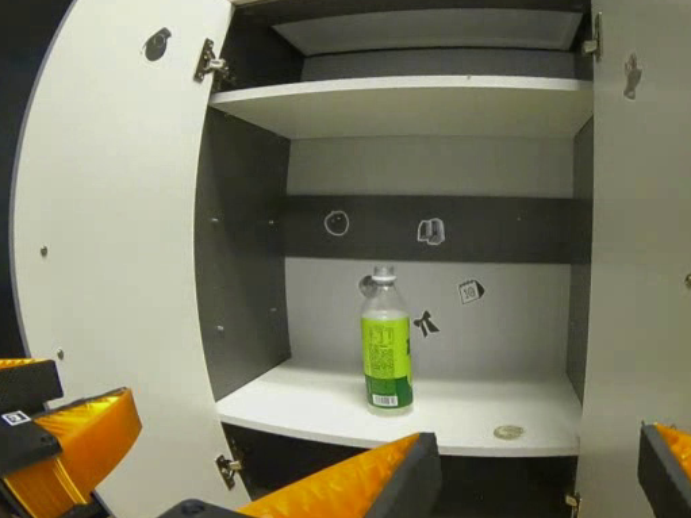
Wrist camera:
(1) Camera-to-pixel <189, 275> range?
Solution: Roughly 20.4 inches
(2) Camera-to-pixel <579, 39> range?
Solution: Roughly 19.4 inches
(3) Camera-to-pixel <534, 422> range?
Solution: Roughly 19.4 inches
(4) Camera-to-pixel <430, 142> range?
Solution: Roughly 27.2 inches
